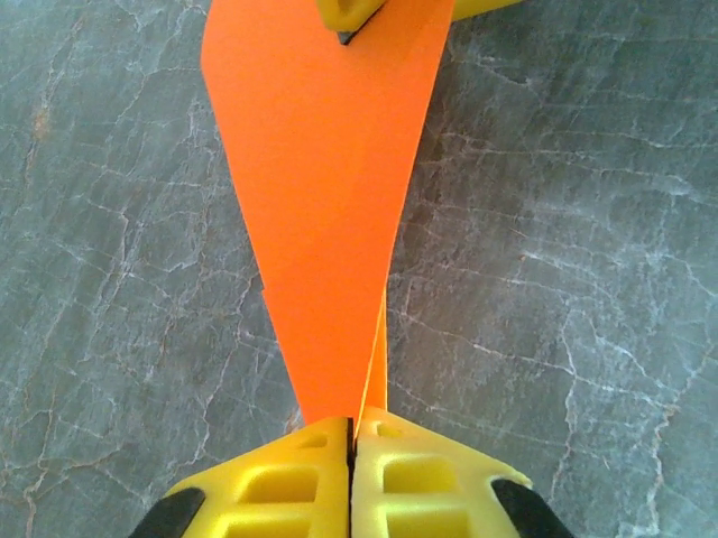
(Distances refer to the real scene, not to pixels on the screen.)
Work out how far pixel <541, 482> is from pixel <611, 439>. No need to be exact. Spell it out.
Two centimetres.
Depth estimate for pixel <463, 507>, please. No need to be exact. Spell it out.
Six centimetres.
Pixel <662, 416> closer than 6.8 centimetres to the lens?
No.
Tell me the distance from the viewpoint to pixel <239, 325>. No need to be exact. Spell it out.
Fourteen centimetres.
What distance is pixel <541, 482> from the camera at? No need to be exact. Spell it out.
Ten centimetres.
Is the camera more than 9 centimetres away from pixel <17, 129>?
Yes.
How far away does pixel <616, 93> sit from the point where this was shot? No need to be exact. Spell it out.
Eleven centimetres.
